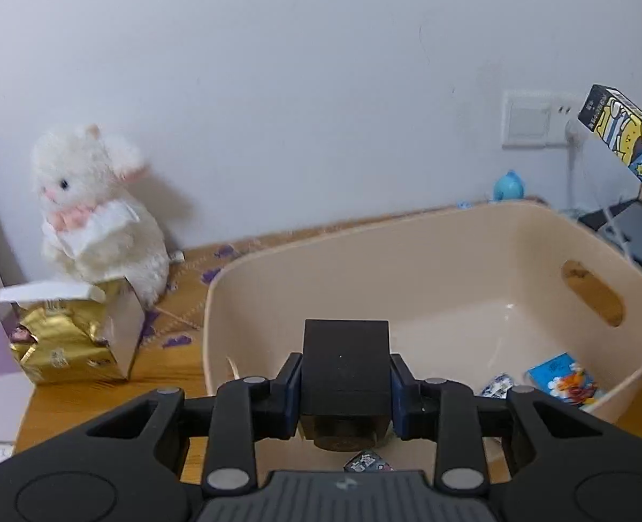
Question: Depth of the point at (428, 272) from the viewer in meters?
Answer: 0.348

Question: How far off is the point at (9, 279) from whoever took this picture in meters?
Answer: 0.498

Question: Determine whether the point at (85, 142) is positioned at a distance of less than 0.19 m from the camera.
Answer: no

